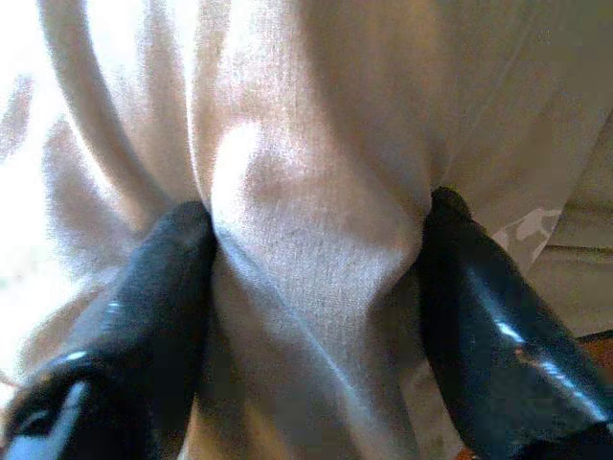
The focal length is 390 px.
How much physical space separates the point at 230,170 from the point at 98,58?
4.1 cm

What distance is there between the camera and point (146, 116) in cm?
7.9

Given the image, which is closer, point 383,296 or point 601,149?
point 383,296

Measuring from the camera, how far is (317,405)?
0.070 metres

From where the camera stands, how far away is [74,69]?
0.257 ft

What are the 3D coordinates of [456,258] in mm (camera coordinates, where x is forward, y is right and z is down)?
(65, 26, 5)

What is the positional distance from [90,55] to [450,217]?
0.262 ft

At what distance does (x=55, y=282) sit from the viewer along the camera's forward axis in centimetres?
9.0

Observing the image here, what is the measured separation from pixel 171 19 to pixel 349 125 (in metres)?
0.038

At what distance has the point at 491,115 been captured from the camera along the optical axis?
0.273 ft

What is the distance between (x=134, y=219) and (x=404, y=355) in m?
0.067

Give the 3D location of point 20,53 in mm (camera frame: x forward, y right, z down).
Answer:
(88, -66, -40)

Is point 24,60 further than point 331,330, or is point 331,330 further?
point 24,60

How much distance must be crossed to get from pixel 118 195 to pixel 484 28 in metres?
0.082

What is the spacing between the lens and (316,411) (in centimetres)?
7.1

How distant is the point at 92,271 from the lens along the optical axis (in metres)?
0.089

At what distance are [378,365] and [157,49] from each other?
0.070 meters

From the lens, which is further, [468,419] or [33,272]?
[33,272]

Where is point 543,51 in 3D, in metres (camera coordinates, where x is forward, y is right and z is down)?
(0.081, 0.050, -0.037)

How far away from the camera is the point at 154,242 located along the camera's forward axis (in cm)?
6.9

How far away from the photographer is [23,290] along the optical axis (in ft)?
0.302
